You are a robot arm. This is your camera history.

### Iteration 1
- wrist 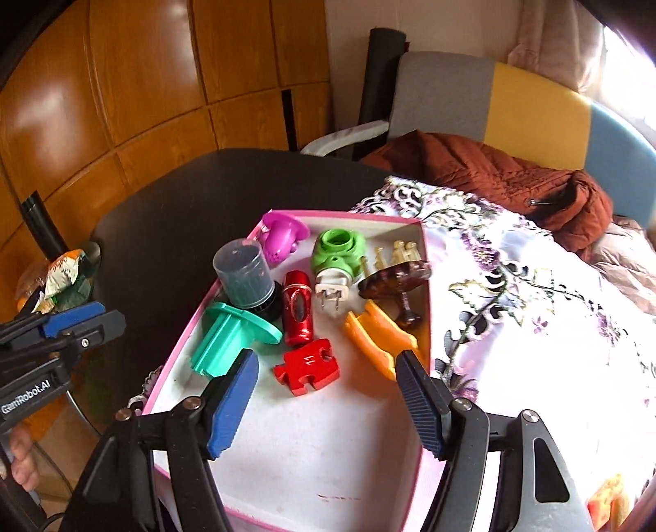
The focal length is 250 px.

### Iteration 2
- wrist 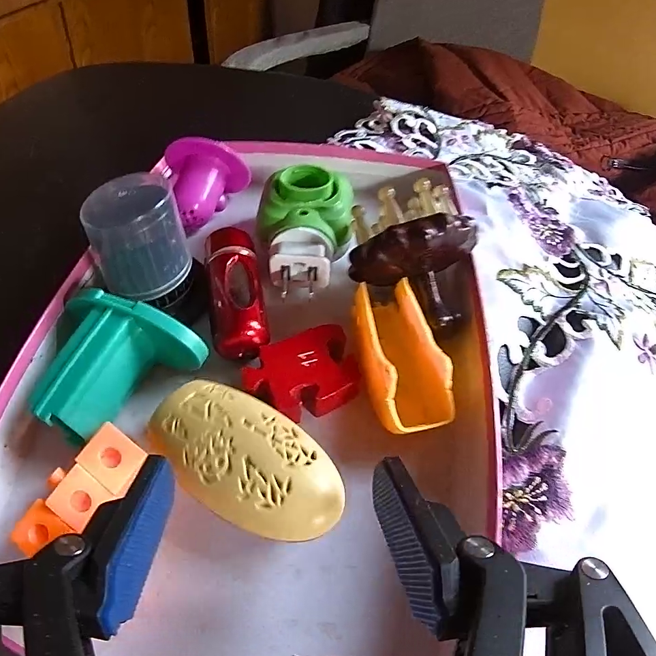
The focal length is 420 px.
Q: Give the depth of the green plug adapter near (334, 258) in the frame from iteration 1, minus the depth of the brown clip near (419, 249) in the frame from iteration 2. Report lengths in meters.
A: 0.065
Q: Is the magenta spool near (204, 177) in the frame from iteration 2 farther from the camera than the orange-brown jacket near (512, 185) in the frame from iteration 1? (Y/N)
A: N
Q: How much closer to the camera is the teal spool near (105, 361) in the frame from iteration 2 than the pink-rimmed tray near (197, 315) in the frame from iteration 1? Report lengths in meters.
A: 0.047
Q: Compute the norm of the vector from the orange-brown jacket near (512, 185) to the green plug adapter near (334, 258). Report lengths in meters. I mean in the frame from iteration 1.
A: 0.571
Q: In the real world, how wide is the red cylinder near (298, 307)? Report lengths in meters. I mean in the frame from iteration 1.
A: 0.023
